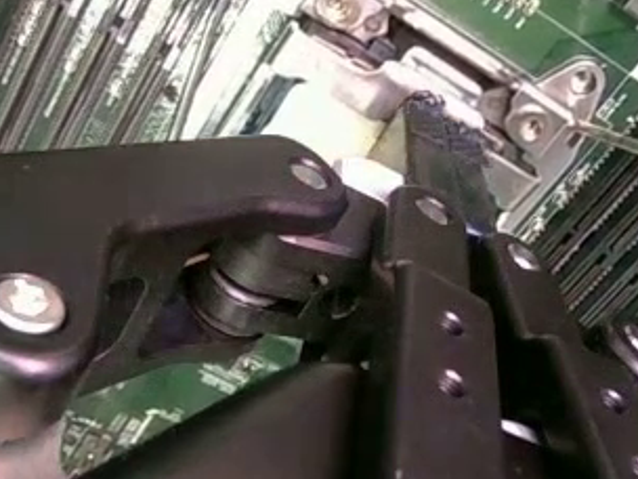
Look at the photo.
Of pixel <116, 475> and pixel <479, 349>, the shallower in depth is pixel <116, 475>.
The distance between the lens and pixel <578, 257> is 0.188 m.
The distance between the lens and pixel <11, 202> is 0.080 m.
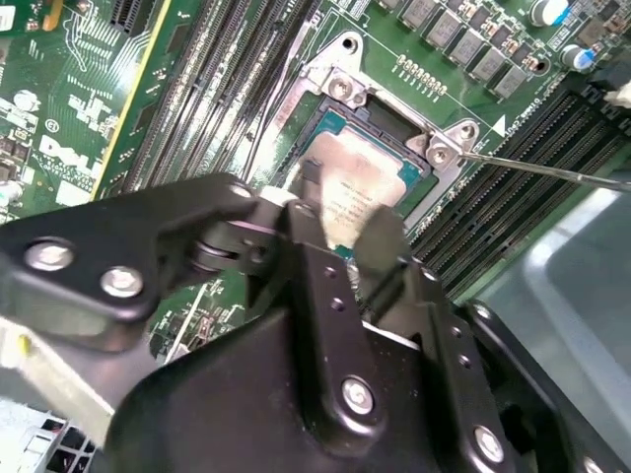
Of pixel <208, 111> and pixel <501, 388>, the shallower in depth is pixel <501, 388>.
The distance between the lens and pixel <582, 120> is 0.145 m.
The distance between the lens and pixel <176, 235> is 0.087 m.
